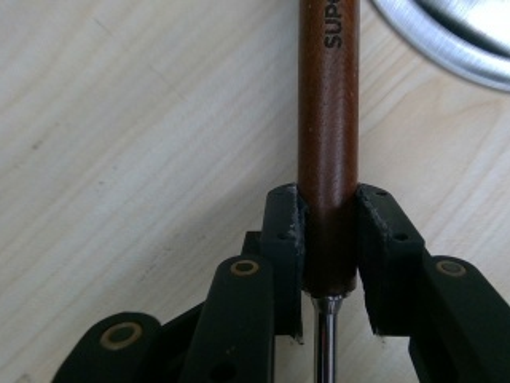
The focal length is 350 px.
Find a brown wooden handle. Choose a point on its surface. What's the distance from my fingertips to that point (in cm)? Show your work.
Where the fingertips would meet: pixel (326, 214), depth ≈ 11.4 cm
Brown wooden handle: pixel (325, 120), depth ≈ 9.1 cm
Forward = object depth − fingertip depth = 9.1 − 11.4 = -2.3 cm
Right of the fingertips ≈ -0.2 cm
Down from the fingertips ≈ -2.6 cm
Distance = √(forward² + right² + down²) = √((-2.3)² + (-0.2)² + (-2.6)²) = 3.5 cm
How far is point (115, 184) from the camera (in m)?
0.12
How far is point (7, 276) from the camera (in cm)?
11.9
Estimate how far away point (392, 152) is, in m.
0.12
